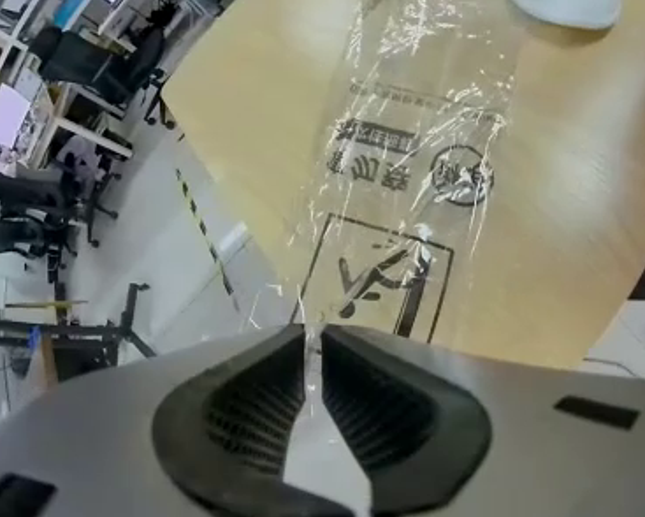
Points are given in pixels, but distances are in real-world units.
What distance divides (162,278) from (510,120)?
1694 millimetres

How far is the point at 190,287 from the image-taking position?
132.4 centimetres

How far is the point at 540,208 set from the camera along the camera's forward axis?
13.5 centimetres

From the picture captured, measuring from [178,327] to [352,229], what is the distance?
1460 millimetres

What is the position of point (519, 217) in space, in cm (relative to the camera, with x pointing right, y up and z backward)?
(12.0, 2.0, -14.0)

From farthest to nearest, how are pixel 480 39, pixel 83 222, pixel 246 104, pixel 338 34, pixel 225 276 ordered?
1. pixel 83 222
2. pixel 225 276
3. pixel 246 104
4. pixel 338 34
5. pixel 480 39

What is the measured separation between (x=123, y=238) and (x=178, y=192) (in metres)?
0.688

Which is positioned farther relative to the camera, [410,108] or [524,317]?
[410,108]

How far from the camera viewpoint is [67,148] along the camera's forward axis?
1.557 metres

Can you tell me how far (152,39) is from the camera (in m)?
1.229

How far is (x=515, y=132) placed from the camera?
14.1 cm

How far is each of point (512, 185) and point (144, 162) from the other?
2.281 m

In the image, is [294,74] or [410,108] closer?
[410,108]

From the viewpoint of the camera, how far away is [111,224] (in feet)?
6.016

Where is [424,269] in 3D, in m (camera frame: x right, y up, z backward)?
(0.061, -0.008, -0.157)

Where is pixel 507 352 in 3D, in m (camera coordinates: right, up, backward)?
(0.106, -0.058, -0.139)

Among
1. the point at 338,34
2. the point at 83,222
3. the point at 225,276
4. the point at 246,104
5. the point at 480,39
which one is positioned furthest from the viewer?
the point at 83,222

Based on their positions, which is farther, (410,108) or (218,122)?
(218,122)

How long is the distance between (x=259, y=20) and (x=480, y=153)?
1.147ft

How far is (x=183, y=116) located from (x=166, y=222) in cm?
141.3

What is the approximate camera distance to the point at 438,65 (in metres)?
0.157

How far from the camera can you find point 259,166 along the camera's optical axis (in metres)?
0.234

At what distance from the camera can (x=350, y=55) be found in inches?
7.86
